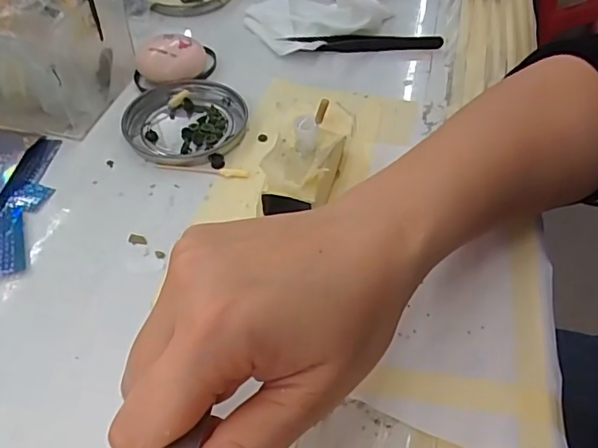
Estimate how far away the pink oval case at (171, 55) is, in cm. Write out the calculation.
Opposite edges: (135, 58), (207, 58)
Real span ≈ 5.2 cm
Span in the image = 207 - 135 = 72 px
Focal length ≈ 530 px
Depth = focal length * real span / span in the image = 530 * 5.2 / 72 = 38.3 cm
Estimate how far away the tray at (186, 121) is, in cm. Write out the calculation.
Opposite edges: (122, 133), (248, 113)
Real span ≈ 8.5 cm
Span in the image = sqrt((248 - 122)^2 + (133 - 113)^2) = 128 px
Depth = focal length * real span / span in the image = 530 * 8.5 / 128 = 35.2 cm
